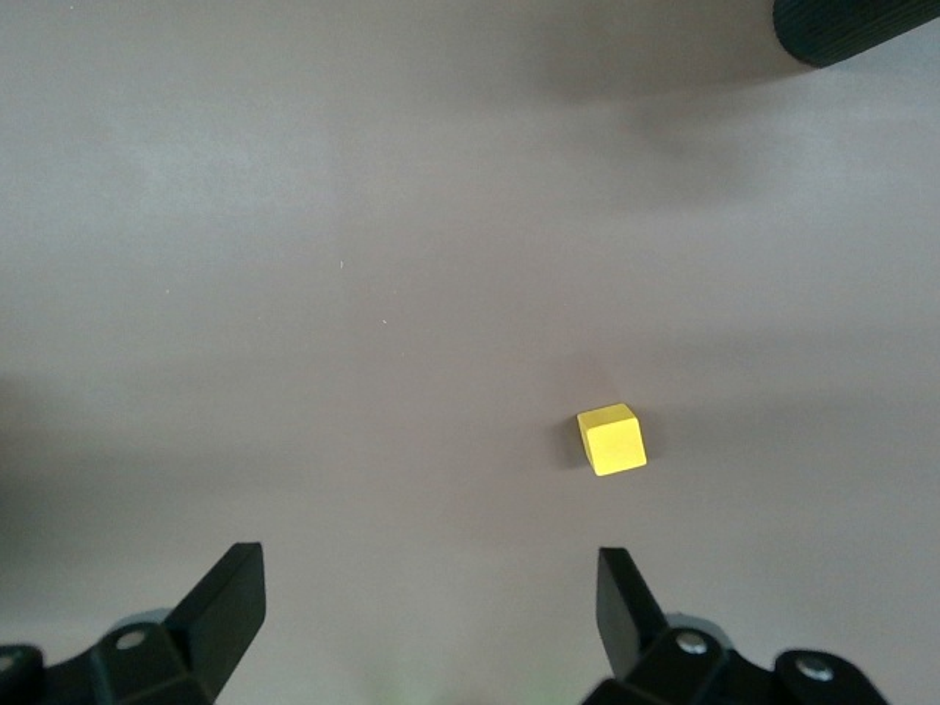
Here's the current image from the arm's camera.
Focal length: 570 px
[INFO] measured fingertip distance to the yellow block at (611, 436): 395 mm
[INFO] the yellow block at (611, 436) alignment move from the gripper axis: right: 143 mm, then down: 60 mm
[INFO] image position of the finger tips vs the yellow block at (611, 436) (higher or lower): lower
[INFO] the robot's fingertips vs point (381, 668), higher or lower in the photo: higher
